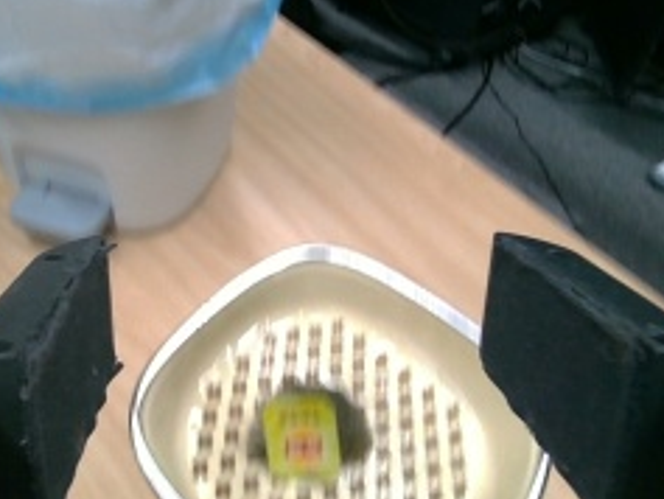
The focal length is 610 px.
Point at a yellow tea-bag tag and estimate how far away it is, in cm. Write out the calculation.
Location: (298, 413)
Edges: (302, 393), (302, 475)
Span in pixels = 475 − 393 = 82 px
Actual span ≈ 3.2 cm
Depth = focal length × actual span / span in pixels = 610 × 3.2 / 82 = 23.8 cm
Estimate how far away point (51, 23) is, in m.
0.311
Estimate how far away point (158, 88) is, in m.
0.346
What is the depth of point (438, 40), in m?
1.751
